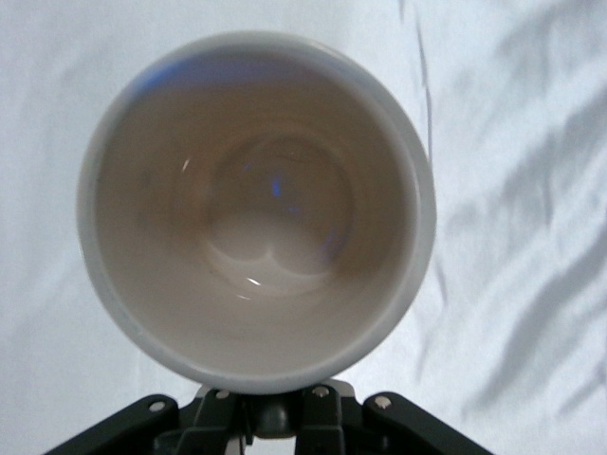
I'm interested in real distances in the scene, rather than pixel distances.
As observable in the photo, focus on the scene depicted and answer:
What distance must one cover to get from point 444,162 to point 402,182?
0.526 ft

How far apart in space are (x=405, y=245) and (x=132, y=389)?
24.7 centimetres

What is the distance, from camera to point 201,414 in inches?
4.16

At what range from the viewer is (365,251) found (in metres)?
0.156

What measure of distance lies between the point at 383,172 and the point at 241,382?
7.9cm

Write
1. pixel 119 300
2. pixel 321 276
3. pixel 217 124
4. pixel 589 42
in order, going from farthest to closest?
pixel 589 42 → pixel 321 276 → pixel 217 124 → pixel 119 300

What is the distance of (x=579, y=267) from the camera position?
248mm

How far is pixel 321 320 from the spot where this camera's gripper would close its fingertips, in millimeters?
44

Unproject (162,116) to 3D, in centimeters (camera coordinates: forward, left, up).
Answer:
(11.7, 4.6, 3.6)

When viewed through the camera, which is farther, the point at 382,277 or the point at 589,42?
the point at 589,42

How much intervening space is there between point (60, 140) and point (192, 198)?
15.4cm

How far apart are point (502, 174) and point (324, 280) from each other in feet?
0.505

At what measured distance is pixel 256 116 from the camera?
0.508 feet

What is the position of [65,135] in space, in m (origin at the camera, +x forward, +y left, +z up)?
(0.251, 0.166, 0.065)

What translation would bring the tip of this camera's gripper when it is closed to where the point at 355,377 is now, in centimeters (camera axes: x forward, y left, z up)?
(9.4, -4.6, -4.5)

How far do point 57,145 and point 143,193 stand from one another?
176 millimetres

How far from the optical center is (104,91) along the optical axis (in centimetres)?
24.9

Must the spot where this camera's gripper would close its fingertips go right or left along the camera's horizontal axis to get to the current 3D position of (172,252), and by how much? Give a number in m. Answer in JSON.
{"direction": "left", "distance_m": 0.042}

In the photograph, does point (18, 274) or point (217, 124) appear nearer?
point (217, 124)

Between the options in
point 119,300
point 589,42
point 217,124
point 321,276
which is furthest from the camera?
point 589,42

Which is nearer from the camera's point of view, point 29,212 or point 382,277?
point 382,277

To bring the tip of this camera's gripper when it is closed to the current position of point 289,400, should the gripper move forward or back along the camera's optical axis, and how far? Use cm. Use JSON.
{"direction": "back", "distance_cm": 4.3}

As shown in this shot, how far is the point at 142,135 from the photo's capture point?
0.116 m

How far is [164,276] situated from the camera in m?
0.131

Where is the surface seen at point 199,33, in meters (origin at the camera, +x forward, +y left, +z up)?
(0.246, 0.072, 0.132)

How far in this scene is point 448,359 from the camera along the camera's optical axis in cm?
25.5

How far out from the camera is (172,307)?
12.2 centimetres
